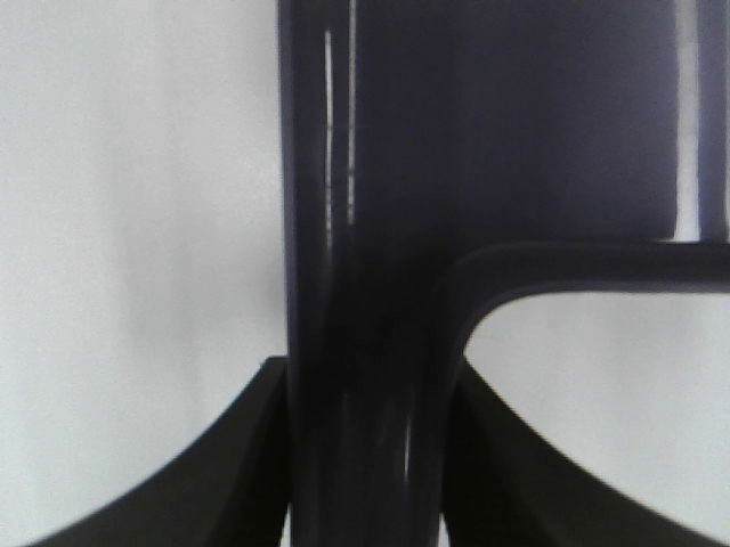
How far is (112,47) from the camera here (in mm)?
158

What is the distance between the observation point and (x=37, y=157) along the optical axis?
0.535 feet

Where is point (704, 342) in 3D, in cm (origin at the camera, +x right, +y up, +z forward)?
(10.6, -2.9, 17.7)

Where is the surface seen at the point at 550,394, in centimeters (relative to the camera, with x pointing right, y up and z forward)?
(6.0, -4.6, 18.0)

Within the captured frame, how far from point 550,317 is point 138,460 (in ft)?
0.453

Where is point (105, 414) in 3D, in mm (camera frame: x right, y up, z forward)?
(-81, -52, 178)

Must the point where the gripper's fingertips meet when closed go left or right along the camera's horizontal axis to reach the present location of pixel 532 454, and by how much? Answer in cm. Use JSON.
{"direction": "right", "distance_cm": 2.4}

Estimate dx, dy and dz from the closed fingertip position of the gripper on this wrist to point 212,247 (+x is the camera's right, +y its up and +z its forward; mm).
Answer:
(-45, 32, 48)

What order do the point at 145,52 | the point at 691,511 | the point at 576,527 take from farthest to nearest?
the point at 691,511 → the point at 145,52 → the point at 576,527

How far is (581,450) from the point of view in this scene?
0.184 meters

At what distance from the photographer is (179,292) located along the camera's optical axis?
17.1 cm

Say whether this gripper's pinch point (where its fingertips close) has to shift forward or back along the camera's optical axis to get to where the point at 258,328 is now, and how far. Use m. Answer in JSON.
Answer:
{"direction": "forward", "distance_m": 0.053}

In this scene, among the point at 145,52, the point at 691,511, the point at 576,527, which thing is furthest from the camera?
the point at 691,511

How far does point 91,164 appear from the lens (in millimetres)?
164

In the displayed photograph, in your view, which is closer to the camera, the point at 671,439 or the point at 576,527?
the point at 576,527

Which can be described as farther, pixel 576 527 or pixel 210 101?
pixel 210 101

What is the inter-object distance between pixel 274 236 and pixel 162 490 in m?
0.104

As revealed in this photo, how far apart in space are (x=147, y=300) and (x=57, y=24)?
0.081 meters

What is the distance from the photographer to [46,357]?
0.573 ft

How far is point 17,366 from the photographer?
175mm

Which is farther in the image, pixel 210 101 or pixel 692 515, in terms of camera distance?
pixel 692 515

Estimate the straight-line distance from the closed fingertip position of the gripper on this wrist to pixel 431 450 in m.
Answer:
0.022

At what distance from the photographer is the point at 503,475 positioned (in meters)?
0.075

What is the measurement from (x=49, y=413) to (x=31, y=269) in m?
0.046

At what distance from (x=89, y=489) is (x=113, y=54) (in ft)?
0.445

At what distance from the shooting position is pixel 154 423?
0.589 feet

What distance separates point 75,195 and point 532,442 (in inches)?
5.62
